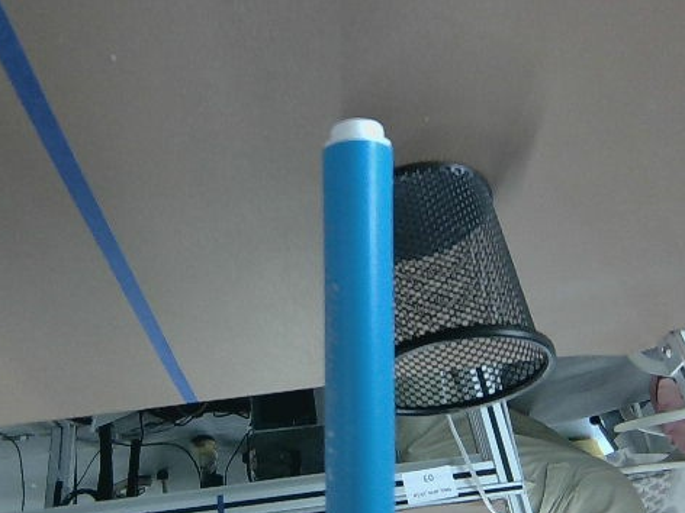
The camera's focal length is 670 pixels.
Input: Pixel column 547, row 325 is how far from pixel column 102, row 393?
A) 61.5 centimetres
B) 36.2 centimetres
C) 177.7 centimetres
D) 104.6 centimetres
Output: B
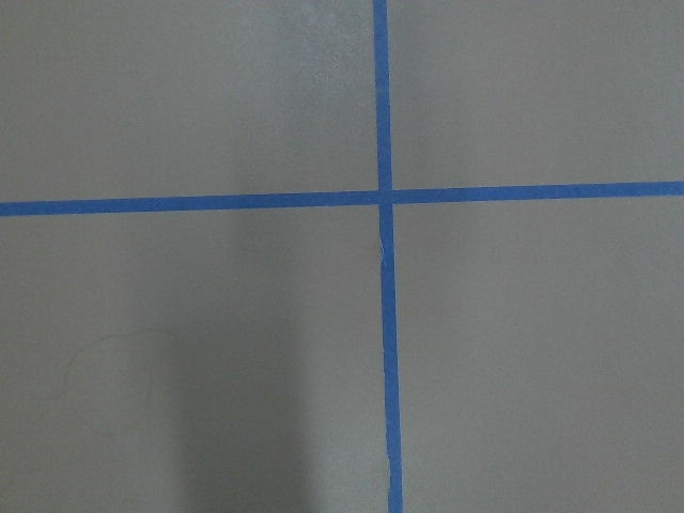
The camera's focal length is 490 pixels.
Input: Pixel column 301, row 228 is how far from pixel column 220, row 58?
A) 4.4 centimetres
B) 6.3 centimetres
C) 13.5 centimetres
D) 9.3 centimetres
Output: C
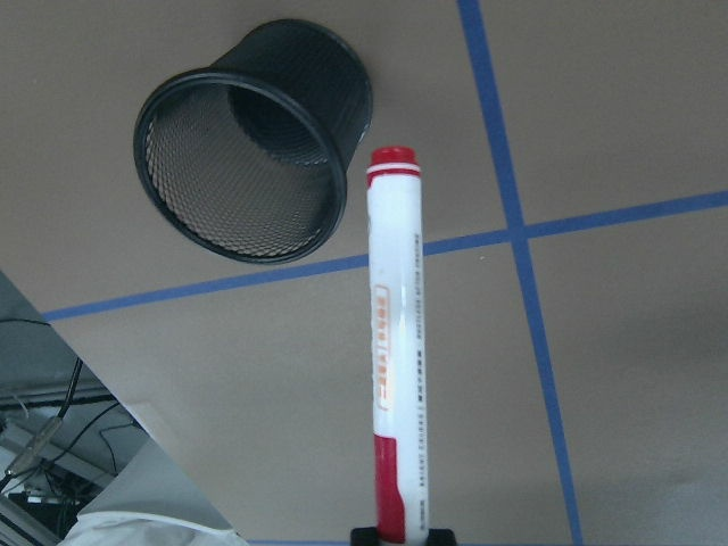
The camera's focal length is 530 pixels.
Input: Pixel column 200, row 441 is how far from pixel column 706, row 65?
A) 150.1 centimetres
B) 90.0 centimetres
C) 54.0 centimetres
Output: C
